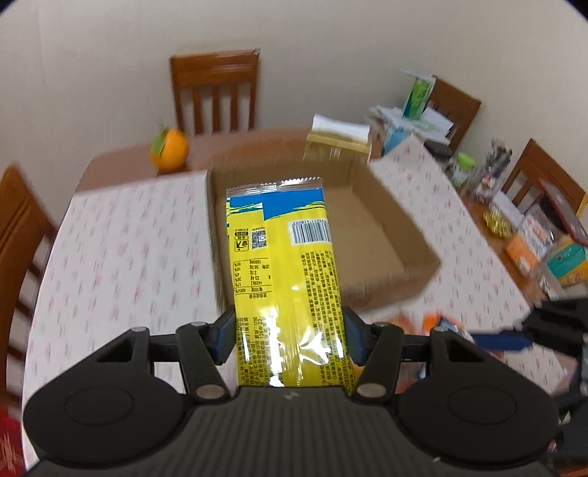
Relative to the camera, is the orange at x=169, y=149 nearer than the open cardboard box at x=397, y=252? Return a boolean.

False

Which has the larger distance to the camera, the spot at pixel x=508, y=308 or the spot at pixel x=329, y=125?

The spot at pixel x=329, y=125.

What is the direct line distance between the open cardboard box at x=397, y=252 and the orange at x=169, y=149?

42.9 centimeters.

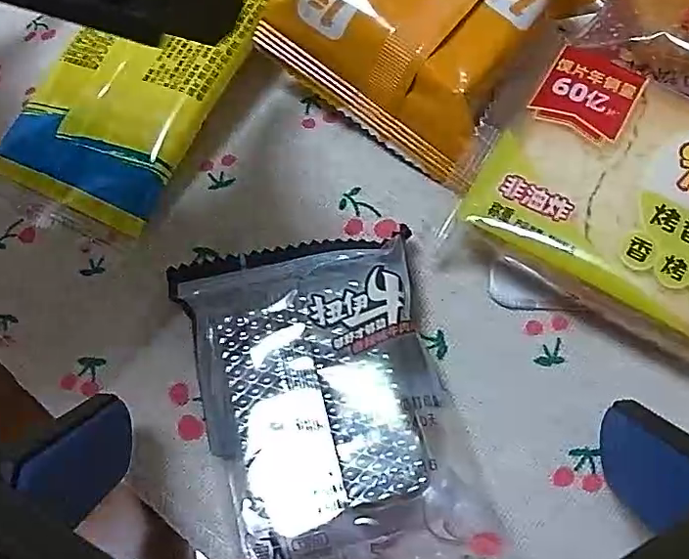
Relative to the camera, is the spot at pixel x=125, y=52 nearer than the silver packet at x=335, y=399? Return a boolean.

False

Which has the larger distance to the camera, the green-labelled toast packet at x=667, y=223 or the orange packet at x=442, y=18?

The orange packet.

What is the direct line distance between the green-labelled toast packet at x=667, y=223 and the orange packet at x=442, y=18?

7.4 centimeters.

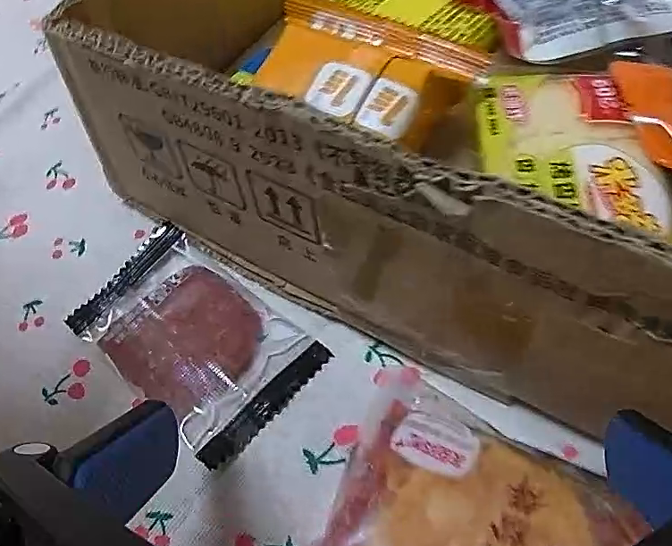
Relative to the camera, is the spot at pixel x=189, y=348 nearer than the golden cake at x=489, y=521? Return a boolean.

False

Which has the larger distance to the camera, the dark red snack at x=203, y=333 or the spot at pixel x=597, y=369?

The dark red snack at x=203, y=333.

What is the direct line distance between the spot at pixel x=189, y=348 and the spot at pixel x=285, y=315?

3.0 centimeters.

